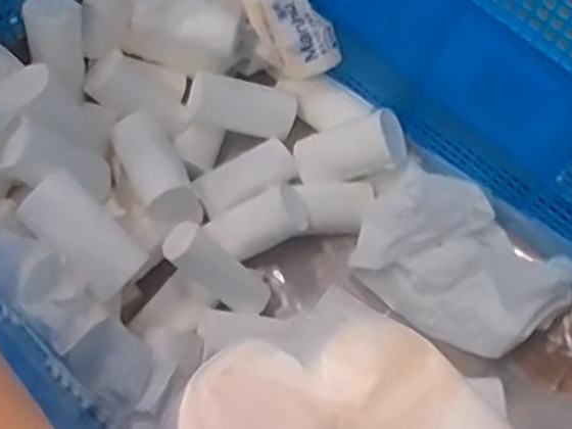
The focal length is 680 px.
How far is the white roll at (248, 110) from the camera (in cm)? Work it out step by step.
Endpoints: (188, 96), (295, 117)
Real size ≈ 14.5 cm
Apparent size = √((295 − 188)² + (117 − 96)²) = 109 px
Depth = focal length × real size ÷ apparent size = 680 × 14.5 ÷ 109 = 90.5 cm
